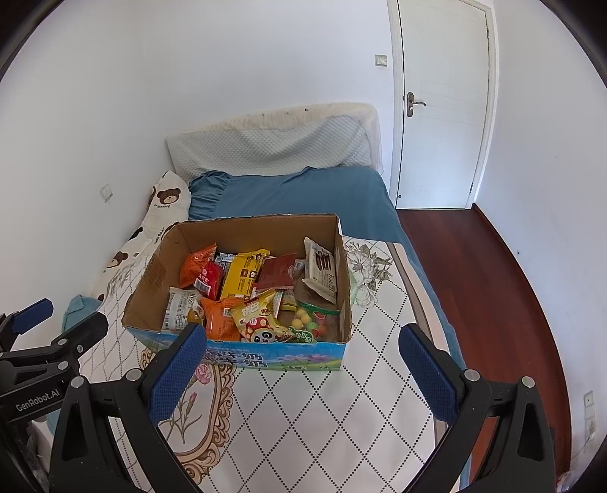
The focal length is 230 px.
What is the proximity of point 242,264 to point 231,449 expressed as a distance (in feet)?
1.10

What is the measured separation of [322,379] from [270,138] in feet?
5.08

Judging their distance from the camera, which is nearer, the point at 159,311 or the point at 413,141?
the point at 159,311

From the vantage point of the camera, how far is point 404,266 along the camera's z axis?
1.533ft

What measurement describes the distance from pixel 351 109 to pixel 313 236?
4.392ft

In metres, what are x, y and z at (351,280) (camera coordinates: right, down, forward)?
(0.101, 0.044, 0.451)

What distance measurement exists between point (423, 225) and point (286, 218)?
171.2 centimetres

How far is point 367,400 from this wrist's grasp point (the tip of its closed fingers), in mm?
248

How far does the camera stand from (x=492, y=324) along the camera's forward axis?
3.533 feet

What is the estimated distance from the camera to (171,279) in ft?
1.39

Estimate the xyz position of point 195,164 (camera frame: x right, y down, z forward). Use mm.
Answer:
(-815, -726, 1595)

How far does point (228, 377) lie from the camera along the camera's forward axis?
0.33 metres

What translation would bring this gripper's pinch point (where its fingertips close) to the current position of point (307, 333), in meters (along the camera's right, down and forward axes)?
(0.009, 0.077, 0.210)

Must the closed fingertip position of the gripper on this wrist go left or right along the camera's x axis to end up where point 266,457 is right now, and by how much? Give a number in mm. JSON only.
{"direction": "left", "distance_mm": 48}

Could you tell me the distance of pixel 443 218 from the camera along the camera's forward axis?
1805mm

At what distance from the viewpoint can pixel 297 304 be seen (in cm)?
39.1

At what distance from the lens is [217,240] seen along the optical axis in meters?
0.47

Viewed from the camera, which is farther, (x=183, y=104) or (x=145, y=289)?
(x=183, y=104)

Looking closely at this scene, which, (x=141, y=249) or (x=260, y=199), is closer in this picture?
(x=141, y=249)

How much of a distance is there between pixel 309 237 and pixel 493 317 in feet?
4.84

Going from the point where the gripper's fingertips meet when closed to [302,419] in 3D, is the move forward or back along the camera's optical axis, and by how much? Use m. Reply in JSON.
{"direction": "forward", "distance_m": 0.145}

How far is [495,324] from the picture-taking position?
3.515ft

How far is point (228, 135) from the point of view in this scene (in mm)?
1461

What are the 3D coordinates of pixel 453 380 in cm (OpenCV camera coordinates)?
(5.6, 4.5, 6.3)

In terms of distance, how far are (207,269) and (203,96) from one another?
1.58 m
